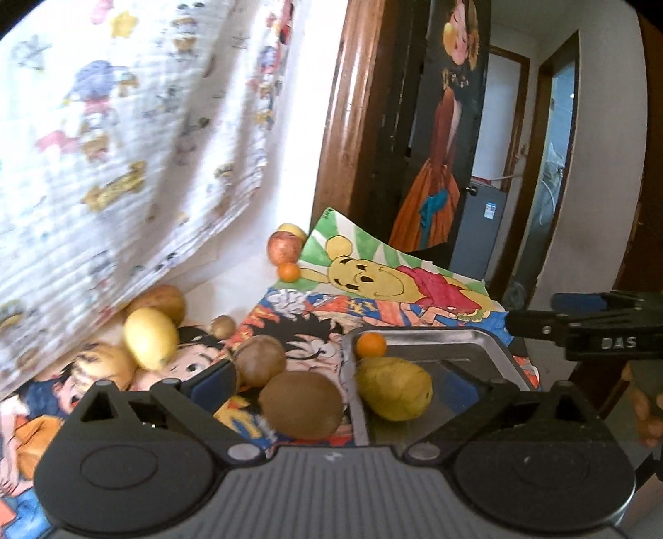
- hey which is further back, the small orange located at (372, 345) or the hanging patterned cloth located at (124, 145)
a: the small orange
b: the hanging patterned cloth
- a
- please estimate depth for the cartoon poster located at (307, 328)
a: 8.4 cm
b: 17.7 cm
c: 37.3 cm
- c
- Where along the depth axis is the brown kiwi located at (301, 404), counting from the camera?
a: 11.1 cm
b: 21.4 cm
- b
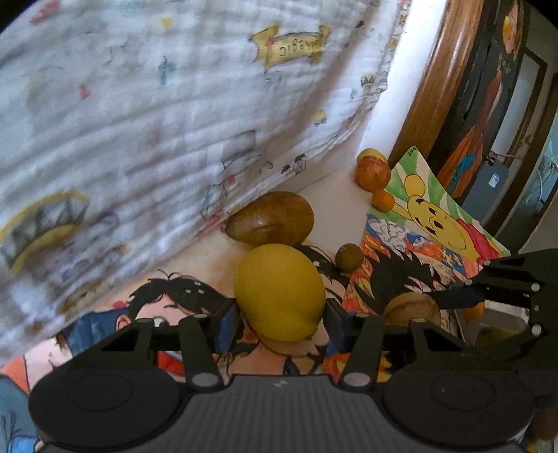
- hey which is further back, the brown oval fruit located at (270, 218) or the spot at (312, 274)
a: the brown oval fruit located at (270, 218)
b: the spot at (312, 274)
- a
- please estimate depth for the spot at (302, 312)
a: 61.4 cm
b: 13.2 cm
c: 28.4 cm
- b
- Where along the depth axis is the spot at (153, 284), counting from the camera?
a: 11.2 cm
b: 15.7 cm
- b
